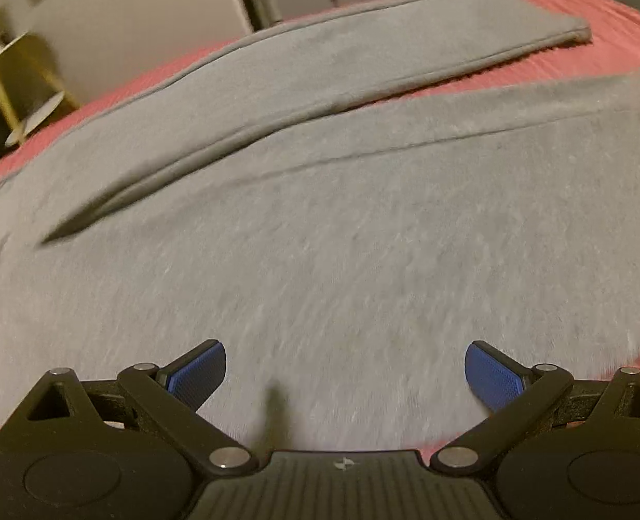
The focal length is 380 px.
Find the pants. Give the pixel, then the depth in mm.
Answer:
[392,238], 216 mm

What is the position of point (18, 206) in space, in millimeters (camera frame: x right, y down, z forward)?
(-398, -64, 389)

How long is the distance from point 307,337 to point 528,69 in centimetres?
31.1

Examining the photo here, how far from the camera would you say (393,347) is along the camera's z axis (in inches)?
6.98

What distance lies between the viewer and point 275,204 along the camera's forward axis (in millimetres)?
255

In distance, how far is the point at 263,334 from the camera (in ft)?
0.654

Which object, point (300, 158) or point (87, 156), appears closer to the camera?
point (300, 158)

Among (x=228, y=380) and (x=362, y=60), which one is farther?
(x=362, y=60)

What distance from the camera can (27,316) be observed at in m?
0.263

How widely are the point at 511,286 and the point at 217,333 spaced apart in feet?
0.520

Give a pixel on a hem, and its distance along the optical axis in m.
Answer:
(573, 36), 0.313 m

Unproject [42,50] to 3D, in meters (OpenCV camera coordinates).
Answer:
(-1.527, -1.100, 1.448)

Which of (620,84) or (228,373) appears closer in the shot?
(228,373)

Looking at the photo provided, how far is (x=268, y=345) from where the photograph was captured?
0.195 meters

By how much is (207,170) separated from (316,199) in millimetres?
109

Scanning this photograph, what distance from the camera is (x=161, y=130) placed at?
1.239 ft

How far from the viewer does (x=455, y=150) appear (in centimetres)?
24.6

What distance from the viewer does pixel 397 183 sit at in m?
0.241

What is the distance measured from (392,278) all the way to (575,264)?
3.97 inches
